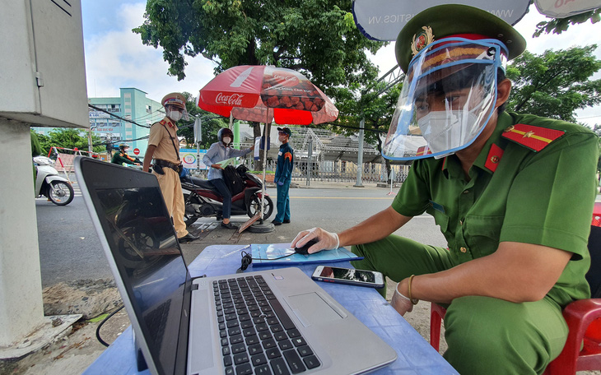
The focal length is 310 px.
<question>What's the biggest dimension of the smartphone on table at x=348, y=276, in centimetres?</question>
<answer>approx. 14.1 cm</answer>
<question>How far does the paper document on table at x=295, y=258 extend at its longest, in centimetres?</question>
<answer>approx. 26.4 cm</answer>
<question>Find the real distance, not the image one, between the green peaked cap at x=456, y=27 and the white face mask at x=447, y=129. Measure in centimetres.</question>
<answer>approx. 21.8 cm</answer>
